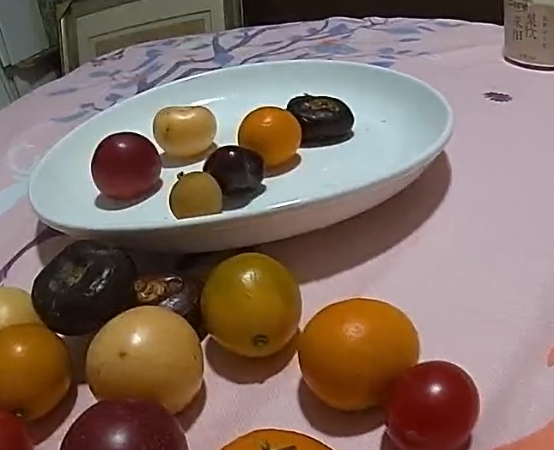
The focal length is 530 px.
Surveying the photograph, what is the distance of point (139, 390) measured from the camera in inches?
6.16

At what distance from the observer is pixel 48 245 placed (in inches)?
11.82

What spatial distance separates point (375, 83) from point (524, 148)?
0.375 ft

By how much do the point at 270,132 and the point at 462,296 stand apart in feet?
0.479

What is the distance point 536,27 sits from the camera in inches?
18.73

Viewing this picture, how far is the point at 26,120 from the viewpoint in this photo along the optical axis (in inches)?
21.94

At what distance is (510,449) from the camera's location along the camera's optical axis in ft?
0.444

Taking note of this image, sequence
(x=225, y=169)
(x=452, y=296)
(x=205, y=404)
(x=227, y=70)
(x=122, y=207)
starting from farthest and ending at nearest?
(x=227, y=70) > (x=122, y=207) > (x=225, y=169) > (x=452, y=296) > (x=205, y=404)

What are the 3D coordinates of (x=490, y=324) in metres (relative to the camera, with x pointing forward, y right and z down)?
(0.190, 0.082, 0.034)

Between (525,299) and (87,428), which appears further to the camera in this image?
(525,299)

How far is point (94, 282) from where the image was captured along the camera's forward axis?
0.191 metres

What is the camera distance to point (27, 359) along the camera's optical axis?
17.1 centimetres

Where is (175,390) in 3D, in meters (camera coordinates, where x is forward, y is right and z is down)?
(0.163, -0.033, 0.053)

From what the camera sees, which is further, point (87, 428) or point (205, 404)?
point (205, 404)

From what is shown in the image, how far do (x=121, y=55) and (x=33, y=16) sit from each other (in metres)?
1.109

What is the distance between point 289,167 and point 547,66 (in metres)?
0.361

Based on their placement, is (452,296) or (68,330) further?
(452,296)

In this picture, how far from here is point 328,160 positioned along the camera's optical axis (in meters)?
0.315

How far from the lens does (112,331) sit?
6.51 inches

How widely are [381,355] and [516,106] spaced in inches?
12.82

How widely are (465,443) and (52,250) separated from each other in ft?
0.819

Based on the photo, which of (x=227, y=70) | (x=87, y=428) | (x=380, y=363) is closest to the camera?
(x=87, y=428)

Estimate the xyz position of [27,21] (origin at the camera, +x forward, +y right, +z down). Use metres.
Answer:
(1.564, -0.803, -0.747)
